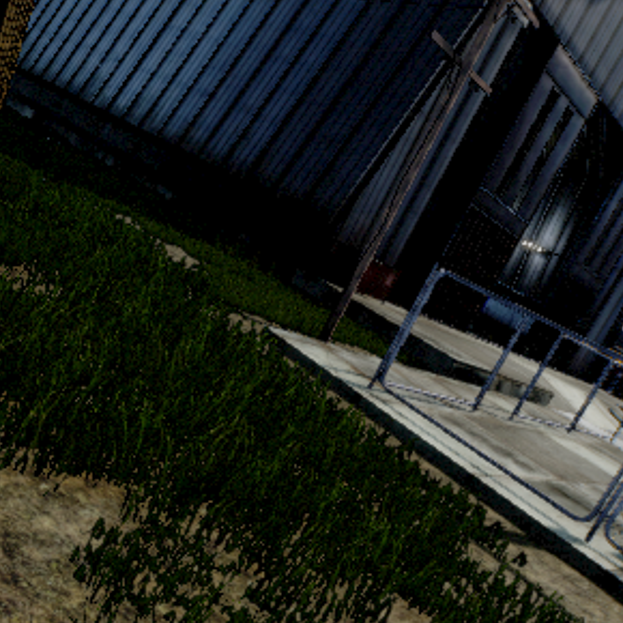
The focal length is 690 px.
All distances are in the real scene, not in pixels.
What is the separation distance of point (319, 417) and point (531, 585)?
2.45 m

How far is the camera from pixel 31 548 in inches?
136

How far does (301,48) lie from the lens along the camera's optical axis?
2452 cm

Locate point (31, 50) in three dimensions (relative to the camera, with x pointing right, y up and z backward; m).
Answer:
(-14.98, 13.82, -36.15)

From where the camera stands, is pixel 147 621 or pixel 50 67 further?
pixel 50 67

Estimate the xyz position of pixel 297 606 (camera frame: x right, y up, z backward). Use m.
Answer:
(-0.09, -1.75, -3.99)

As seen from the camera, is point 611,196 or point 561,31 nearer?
point 561,31

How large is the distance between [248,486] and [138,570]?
1368 millimetres

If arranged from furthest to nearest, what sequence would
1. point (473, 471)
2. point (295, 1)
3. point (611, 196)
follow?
point (611, 196), point (295, 1), point (473, 471)

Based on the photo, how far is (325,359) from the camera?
11482mm

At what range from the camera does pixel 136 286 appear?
8.88 metres

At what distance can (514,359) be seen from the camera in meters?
28.6

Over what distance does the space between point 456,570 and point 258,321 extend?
7846mm

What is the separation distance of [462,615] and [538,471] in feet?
22.3

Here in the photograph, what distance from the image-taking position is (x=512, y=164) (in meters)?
27.4

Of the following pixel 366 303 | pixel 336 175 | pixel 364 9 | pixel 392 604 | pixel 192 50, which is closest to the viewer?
pixel 392 604

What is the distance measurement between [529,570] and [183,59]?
25721 millimetres

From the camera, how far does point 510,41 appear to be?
23263 mm

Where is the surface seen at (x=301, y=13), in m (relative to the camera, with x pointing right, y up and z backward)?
(-0.45, 10.73, -25.47)

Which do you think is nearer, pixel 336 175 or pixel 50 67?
pixel 336 175

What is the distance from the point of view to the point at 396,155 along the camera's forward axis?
21931 mm

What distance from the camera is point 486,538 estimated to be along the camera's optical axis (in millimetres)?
7061

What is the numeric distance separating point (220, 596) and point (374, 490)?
10.1 feet
